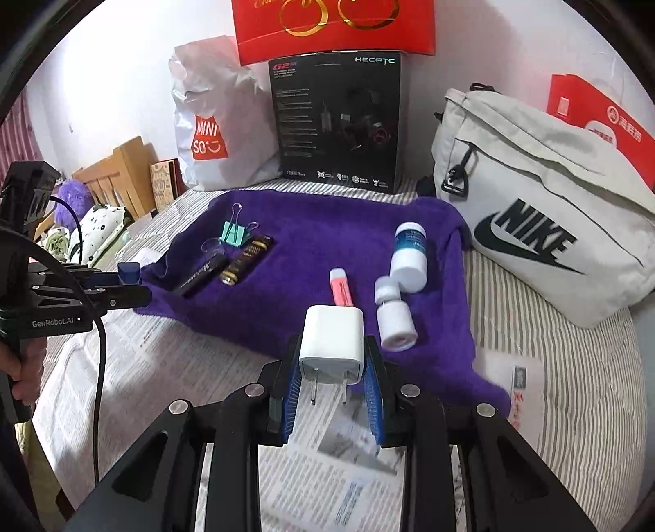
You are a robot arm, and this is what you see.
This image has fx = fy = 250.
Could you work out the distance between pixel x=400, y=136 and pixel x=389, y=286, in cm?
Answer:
about 26.0 centimetres
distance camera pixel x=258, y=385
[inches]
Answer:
about 3.2 inches
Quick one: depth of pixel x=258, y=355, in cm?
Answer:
about 20.8 centimetres
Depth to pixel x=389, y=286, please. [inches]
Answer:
about 8.7 inches
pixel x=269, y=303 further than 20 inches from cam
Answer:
no
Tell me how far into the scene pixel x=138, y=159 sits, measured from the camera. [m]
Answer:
about 0.628 metres
